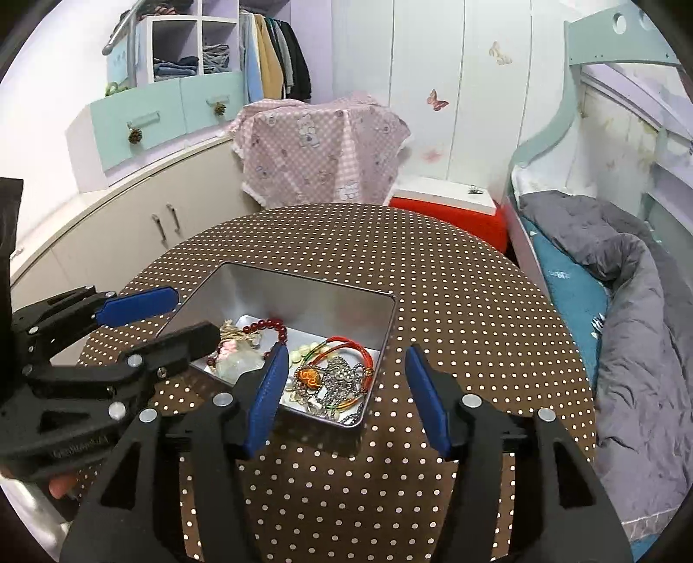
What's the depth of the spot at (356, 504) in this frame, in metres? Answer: around 0.123 metres
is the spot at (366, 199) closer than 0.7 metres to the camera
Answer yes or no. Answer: no
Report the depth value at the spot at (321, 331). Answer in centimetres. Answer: around 21.9 centimetres
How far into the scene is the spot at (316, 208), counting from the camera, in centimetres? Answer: around 41.8 centimetres
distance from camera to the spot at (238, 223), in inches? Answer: around 15.4 inches
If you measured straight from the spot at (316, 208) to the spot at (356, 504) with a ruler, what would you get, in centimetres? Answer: around 39.4 centimetres
